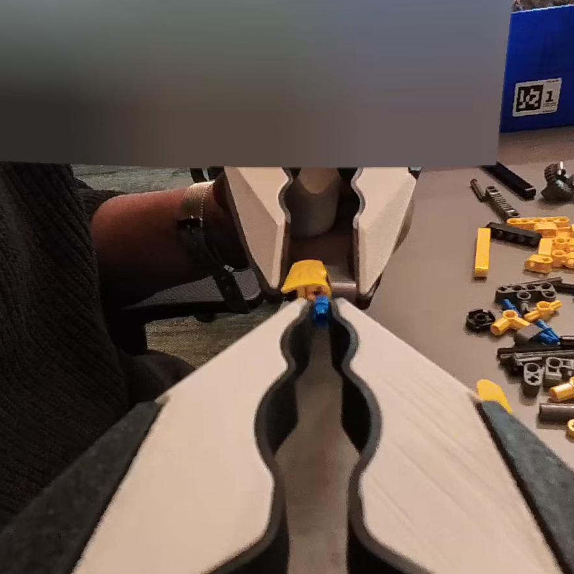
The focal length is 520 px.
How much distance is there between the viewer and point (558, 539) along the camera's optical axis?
0.06 m

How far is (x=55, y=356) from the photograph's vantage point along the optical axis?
28.4 centimetres

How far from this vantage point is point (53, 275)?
0.29m

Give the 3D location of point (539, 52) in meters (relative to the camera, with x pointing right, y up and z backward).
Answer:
(0.224, 0.199, -0.472)

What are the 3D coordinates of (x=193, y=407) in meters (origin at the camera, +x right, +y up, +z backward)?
(-0.017, -0.023, -0.094)

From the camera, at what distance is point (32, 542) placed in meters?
0.07

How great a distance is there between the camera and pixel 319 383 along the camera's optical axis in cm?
26.7

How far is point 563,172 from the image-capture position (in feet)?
1.25

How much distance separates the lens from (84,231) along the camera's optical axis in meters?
0.31

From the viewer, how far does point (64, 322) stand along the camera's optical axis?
0.960ft

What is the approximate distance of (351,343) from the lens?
116mm
